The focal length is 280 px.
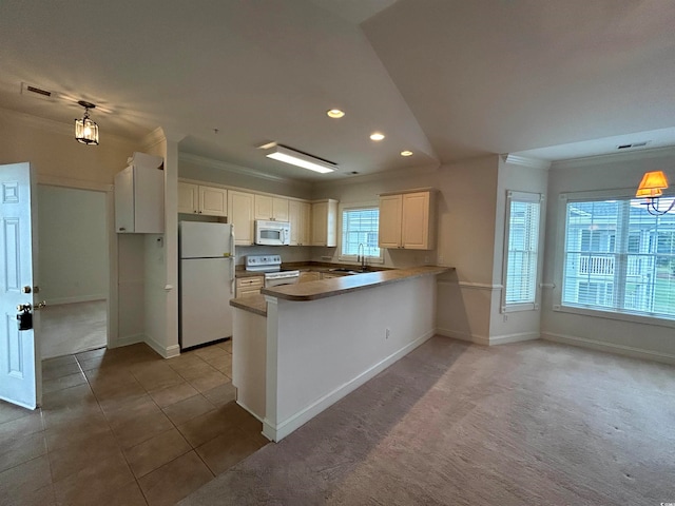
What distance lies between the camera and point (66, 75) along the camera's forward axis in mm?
2262

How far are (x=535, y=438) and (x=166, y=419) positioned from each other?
2.98m

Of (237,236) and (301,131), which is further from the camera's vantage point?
(237,236)

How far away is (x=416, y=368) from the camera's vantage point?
3363 millimetres

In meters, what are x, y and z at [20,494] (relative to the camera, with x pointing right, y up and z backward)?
(-1.83, -1.40, -1.61)

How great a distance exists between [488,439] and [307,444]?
55.1 inches

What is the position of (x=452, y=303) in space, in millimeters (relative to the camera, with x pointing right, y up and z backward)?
(1859, -807, -4480)

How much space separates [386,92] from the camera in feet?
9.37

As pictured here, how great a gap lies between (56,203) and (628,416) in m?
9.80

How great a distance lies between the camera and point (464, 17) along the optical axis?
2121mm

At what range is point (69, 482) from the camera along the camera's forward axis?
5.58ft

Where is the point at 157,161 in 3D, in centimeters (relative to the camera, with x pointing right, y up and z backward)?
(-224, 114, -346)

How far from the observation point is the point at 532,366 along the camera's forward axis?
3.46 m

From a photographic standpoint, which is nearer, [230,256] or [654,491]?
[654,491]

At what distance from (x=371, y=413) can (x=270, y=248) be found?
3967 mm

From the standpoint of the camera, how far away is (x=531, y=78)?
260 centimetres

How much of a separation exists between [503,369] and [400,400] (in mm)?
1557

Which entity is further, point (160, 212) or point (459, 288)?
point (459, 288)

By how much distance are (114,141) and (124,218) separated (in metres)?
1.09

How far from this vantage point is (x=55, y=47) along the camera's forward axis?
1.95m

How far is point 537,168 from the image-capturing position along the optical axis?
4309 millimetres

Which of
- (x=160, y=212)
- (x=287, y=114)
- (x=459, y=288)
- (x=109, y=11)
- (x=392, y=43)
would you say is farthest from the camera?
(x=459, y=288)

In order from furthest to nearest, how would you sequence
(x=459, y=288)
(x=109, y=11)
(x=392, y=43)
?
(x=459, y=288) > (x=392, y=43) > (x=109, y=11)
